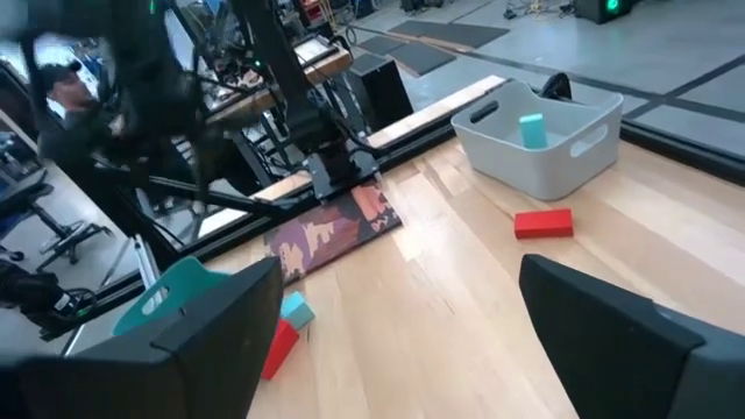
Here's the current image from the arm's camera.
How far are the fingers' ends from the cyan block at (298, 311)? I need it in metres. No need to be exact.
~0.38 metres.
